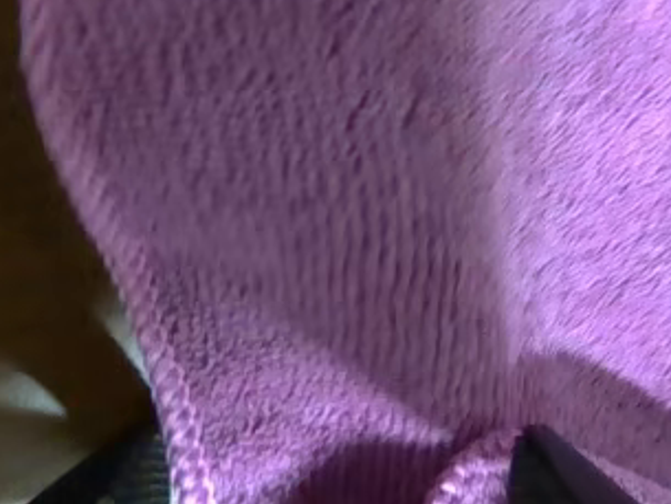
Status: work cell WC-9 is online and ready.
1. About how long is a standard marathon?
About 42.2 kilometres
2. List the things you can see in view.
A fuzzy purple cloth with a stitched edge, dark gripper parts at the bottom, and a blurry brownish background on the left.
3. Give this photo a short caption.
Close-up of purple fabric
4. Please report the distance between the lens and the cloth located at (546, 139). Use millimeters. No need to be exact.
100mm.
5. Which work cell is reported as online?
WC-9
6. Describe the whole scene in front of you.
A soft, fuzzy purple cloth fills most of the view, with brighter light on its right side and shadows across the rest. Its stitched edge runs down the left, beside a dark, brownish background. Dark parts that look like your gripper show at the bottom.
